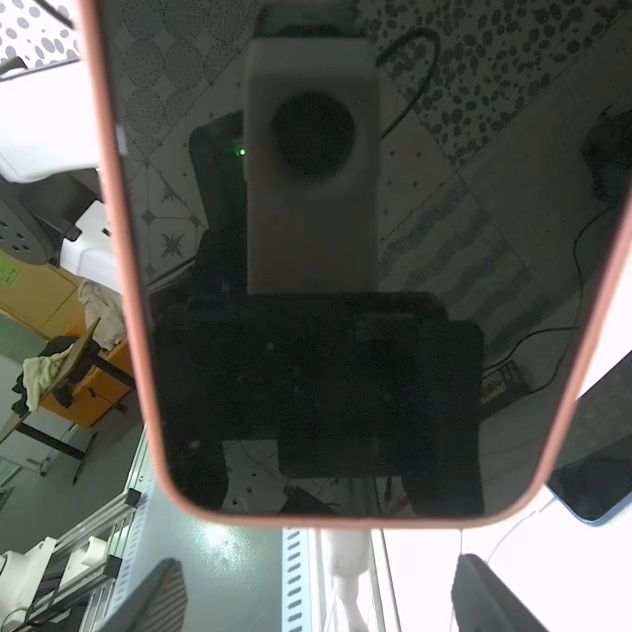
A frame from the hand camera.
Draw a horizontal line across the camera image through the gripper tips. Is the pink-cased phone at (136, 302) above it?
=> yes
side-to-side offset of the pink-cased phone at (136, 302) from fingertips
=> left: 1.1 in
